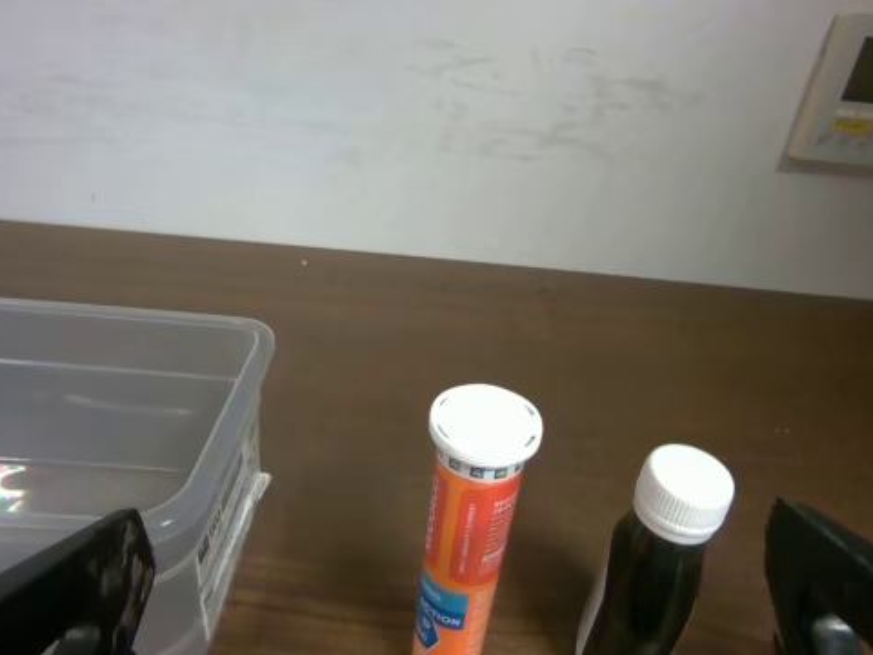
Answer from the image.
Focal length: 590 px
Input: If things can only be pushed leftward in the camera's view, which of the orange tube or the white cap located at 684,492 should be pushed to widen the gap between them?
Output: The orange tube
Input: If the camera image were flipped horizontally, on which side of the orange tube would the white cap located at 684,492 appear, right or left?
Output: Left
